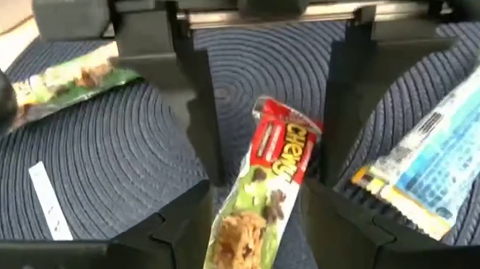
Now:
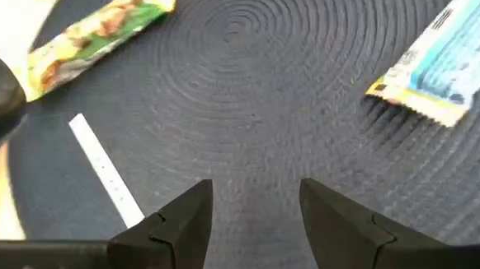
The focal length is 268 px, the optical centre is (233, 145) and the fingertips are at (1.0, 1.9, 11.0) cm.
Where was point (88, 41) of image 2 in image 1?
[65, 89]
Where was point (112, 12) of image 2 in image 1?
[96, 63]
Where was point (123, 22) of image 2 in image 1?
[105, 75]
